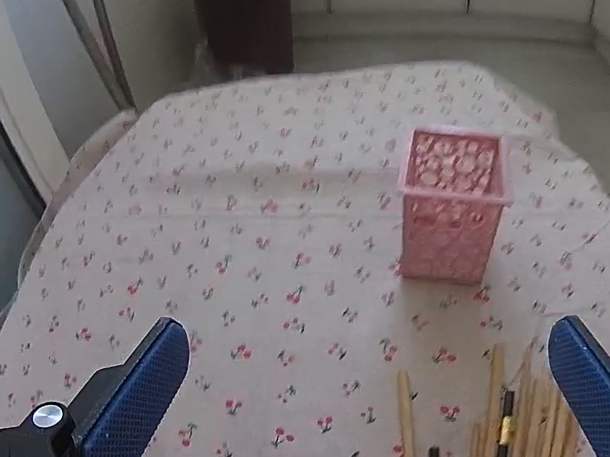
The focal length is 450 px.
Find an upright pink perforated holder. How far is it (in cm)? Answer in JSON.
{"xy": [455, 216], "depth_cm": 30.0}
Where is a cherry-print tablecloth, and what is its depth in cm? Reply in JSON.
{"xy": [242, 248], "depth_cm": 38.7}
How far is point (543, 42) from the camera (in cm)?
126.3
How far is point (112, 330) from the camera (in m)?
0.321
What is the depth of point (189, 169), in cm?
45.9
